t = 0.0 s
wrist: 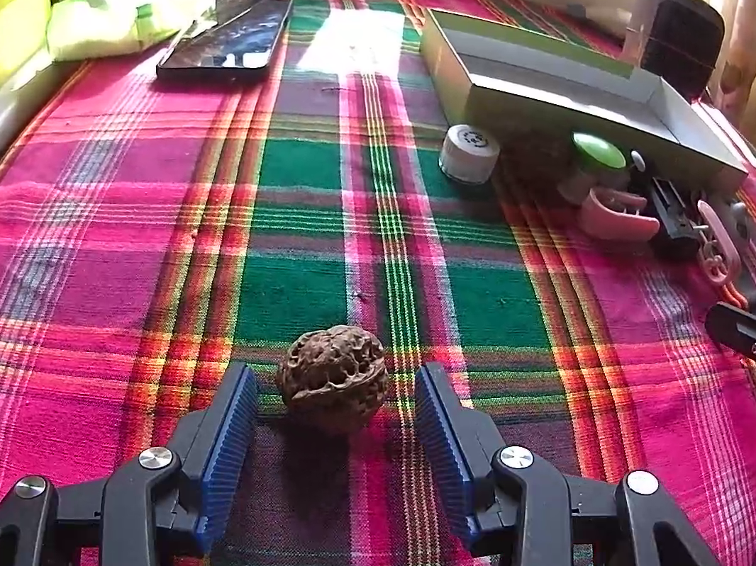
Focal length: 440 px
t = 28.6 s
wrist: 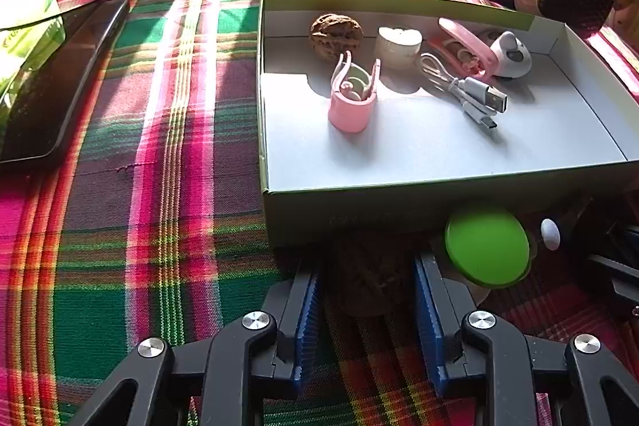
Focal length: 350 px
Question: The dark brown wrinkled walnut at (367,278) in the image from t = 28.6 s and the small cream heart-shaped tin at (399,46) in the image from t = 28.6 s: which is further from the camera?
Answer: the small cream heart-shaped tin

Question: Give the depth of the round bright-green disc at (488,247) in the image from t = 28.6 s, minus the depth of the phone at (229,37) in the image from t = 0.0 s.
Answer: -17.1 cm

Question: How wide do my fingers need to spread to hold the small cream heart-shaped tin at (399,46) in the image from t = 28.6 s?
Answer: roughly 2.6 cm

